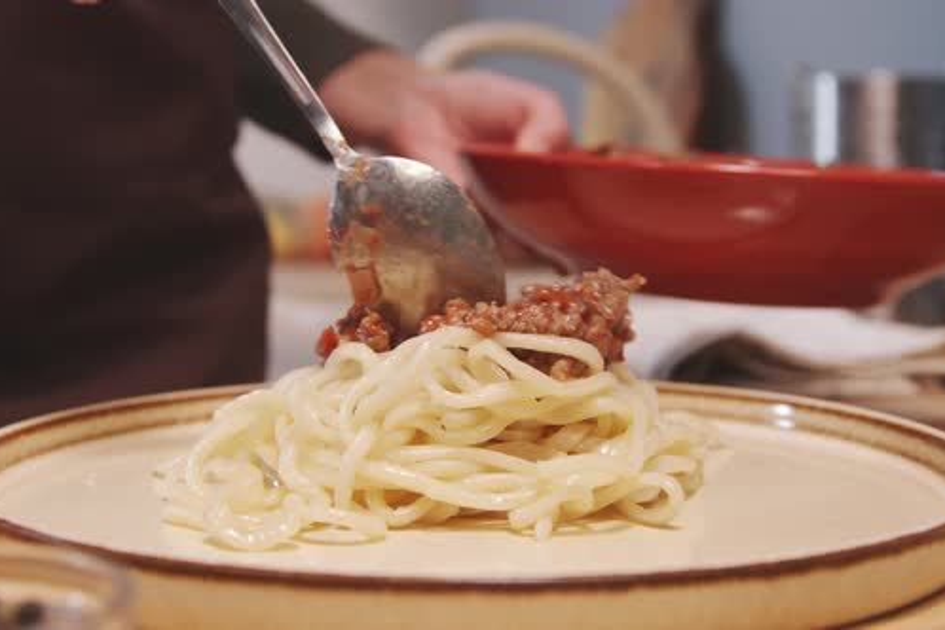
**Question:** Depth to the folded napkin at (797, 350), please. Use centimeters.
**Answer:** about 80.5 centimeters

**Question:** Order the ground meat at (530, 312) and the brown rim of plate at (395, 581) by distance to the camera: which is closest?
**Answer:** the brown rim of plate

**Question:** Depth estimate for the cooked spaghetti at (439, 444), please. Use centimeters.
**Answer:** about 56.7 centimeters

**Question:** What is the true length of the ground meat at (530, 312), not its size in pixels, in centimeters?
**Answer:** about 8.5 centimeters

